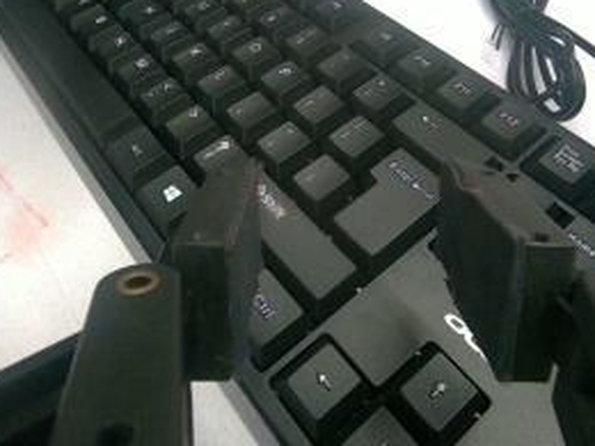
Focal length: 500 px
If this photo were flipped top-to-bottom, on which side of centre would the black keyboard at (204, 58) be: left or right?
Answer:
left
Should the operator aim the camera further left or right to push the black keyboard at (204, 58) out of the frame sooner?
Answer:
right
